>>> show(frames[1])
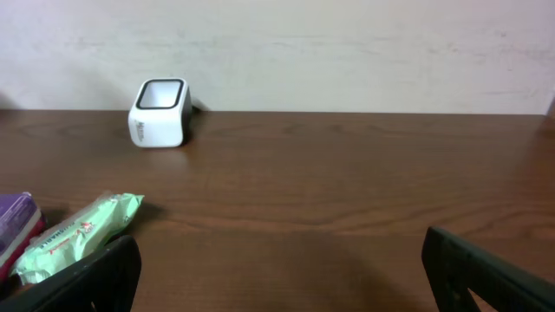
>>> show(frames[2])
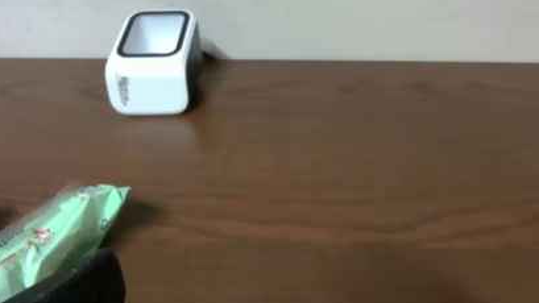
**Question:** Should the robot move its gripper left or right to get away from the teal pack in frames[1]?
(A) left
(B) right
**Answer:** B

